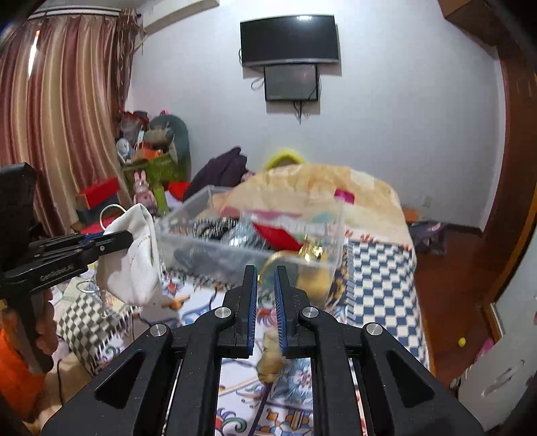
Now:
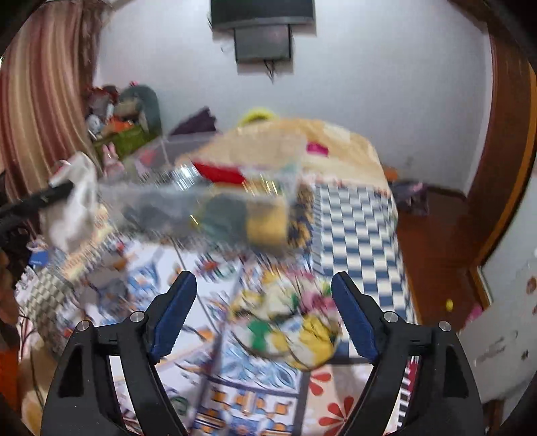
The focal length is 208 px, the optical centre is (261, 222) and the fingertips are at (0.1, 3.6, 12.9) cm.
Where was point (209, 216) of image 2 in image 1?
[265, 273]
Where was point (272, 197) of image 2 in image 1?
[319, 260]
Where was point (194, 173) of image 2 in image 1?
[246, 229]
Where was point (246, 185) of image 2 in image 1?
[298, 249]
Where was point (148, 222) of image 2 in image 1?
[201, 268]
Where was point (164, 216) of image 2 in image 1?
[219, 266]
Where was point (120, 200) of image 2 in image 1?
[175, 247]
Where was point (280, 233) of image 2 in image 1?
[324, 290]
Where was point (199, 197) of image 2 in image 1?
[256, 256]
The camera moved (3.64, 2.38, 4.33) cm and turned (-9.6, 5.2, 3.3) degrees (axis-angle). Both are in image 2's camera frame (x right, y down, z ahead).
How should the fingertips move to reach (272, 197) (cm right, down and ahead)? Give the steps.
In image 1: (319, 260)
Lens distortion: too large to triangulate
Depth ≈ 16.0 cm
Right of the camera = (x - centre x) · depth / focal length = (272 - 261) · 16.0 / 208 = 0.8 cm
Down from the camera = (y - centre y) · depth / focal length = (197 - 222) · 16.0 / 208 = -1.9 cm
From the fingertips = (right, down, depth) - fingertips = (0.8, -1.9, 16.0) - (0.1, 3.6, 12.9) = (0.7, -5.5, 3.1) cm
If I closed now, would that point be between the fingertips? no
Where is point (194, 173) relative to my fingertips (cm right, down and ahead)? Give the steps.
In image 1: (246, 229)
Lens distortion: too large to triangulate
Depth ≈ 23.4 cm
Right of the camera ≈ -8.0 cm
Down from the camera ≈ -5.9 cm
From the fingertips = (right, down, depth) - fingertips = (-8.0, -5.9, 23.4) - (0.1, 3.6, 12.9) = (-8.1, -9.5, 10.5) cm
If I closed now, would that point be between the fingertips? no
